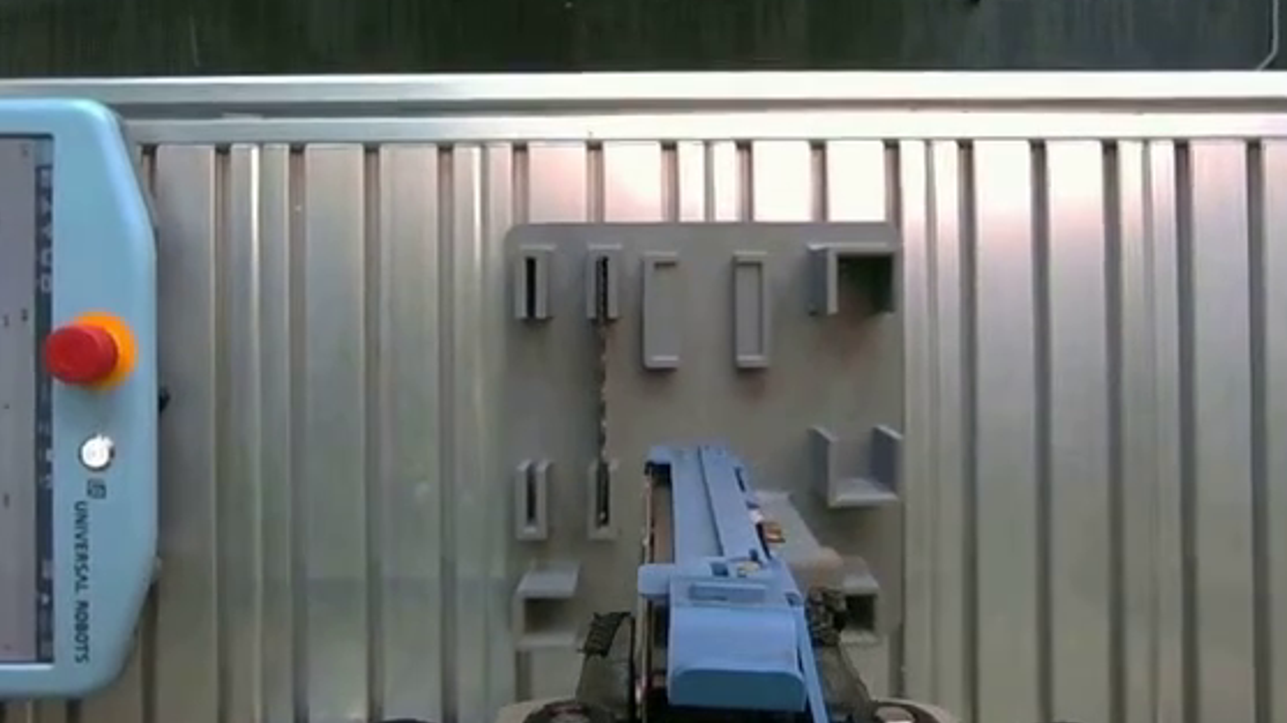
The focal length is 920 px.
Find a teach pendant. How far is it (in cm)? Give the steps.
Position in the image: (10, 403)
Endpoints: (38, 100), (38, 696)
Apparent span = 696 - 100 = 596 px
True span ~ 29.0 cm
Distance = focal length * true span / apparent span = 920 * 29.0 / 596 = 44.8 cm
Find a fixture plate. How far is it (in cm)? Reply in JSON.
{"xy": [703, 377], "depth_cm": 47.5}
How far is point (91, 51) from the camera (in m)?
1.302
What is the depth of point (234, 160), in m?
0.481
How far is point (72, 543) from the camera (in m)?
0.441
